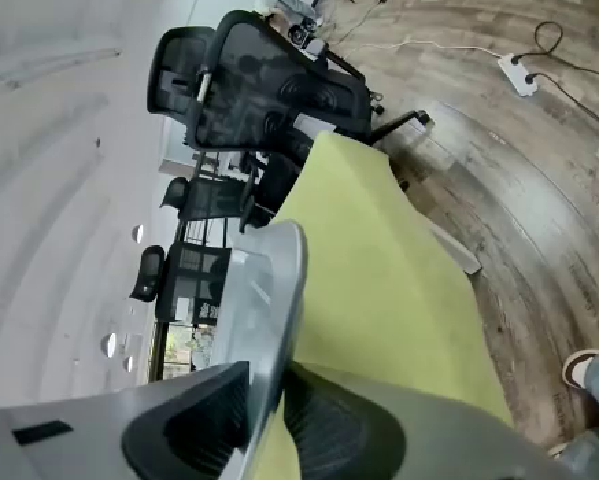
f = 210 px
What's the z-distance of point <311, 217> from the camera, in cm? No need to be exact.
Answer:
Around 29 centimetres.
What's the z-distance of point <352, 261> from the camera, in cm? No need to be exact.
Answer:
Around 21 centimetres.
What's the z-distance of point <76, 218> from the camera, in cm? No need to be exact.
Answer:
Around 276 centimetres.
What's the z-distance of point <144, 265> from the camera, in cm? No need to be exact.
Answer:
Around 95 centimetres.
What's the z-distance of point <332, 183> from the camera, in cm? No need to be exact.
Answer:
Around 27 centimetres.
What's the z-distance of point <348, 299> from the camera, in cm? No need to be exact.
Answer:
Around 20 centimetres.
